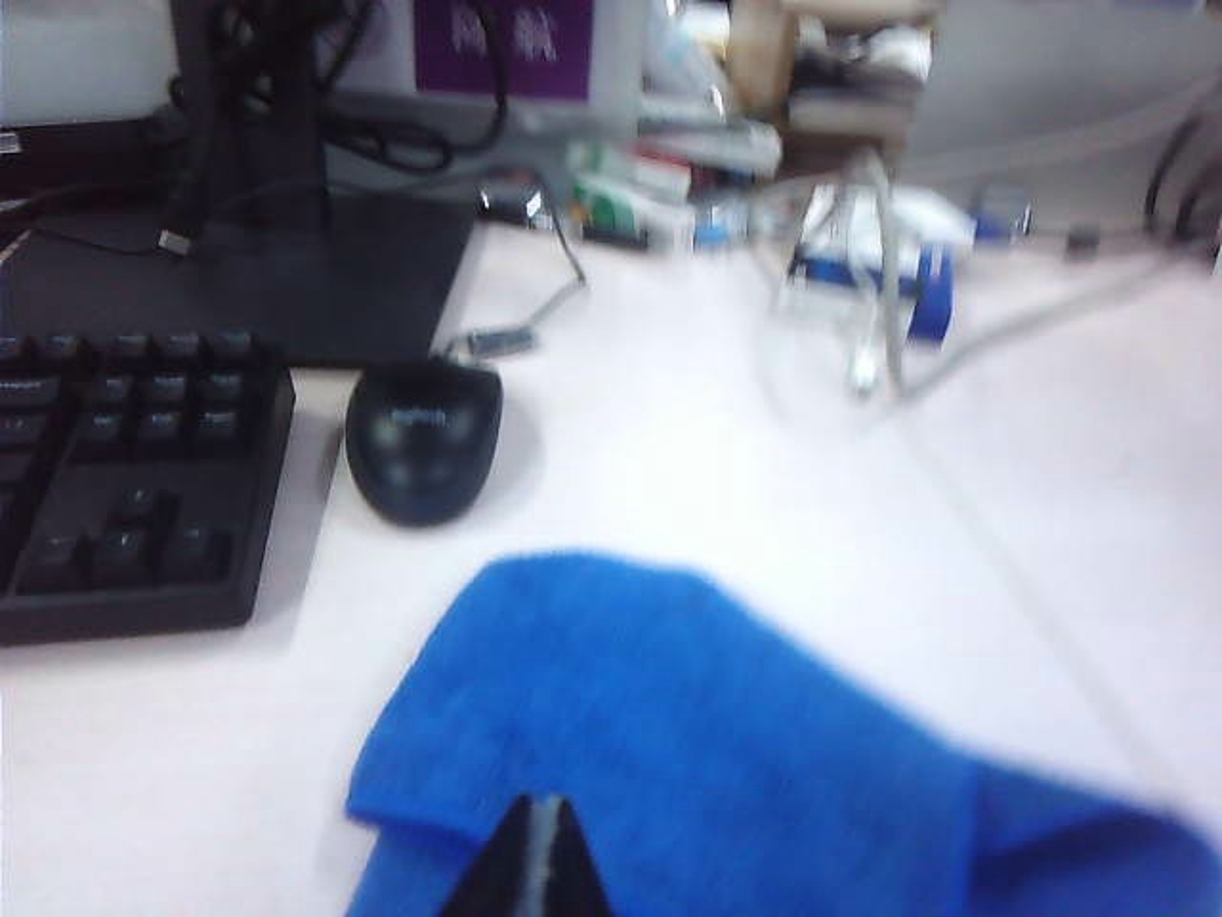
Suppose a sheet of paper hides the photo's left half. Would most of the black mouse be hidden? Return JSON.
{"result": "yes"}
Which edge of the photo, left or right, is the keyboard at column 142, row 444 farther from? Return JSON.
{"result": "right"}
